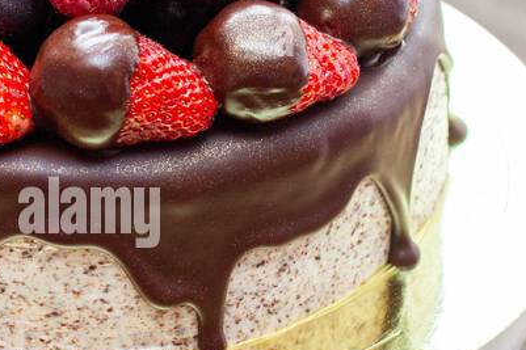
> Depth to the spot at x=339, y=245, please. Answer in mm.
765mm
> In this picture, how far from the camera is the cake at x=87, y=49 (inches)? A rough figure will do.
28in
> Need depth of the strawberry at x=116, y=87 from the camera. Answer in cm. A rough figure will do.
71cm
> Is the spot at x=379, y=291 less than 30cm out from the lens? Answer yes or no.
No
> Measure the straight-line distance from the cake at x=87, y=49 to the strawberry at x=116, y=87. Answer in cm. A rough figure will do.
1cm
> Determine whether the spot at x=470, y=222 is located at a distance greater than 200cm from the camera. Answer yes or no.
No
